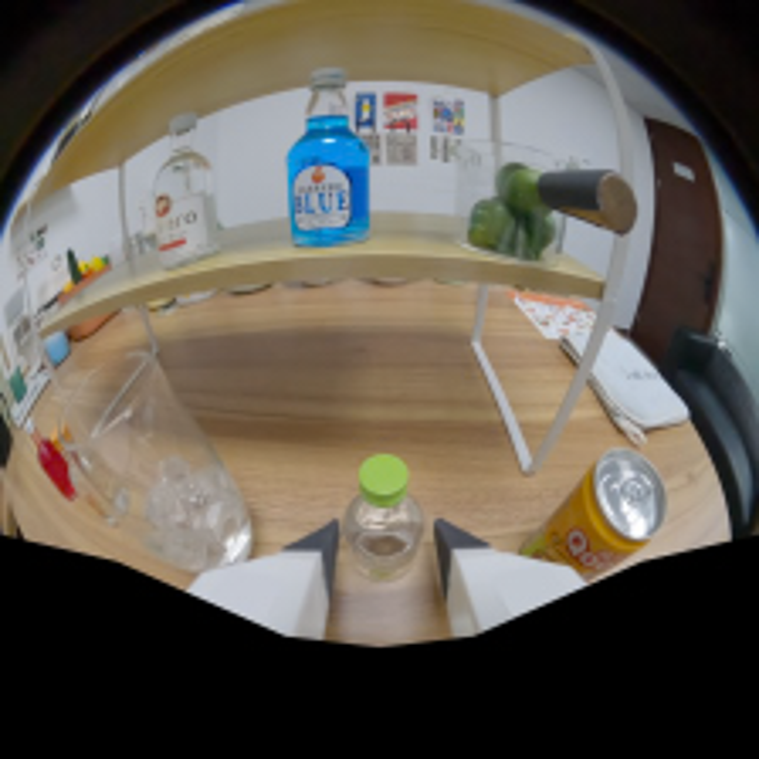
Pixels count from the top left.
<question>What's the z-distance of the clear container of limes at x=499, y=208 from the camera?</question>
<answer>That's 102 mm.</answer>
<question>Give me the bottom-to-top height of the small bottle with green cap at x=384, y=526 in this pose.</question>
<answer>I'd say 98 mm.</answer>
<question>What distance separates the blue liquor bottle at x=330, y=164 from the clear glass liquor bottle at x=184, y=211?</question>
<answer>Around 81 mm.</answer>
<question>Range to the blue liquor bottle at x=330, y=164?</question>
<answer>It's about 98 mm away.</answer>
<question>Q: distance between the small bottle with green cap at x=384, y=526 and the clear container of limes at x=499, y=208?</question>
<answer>~141 mm</answer>
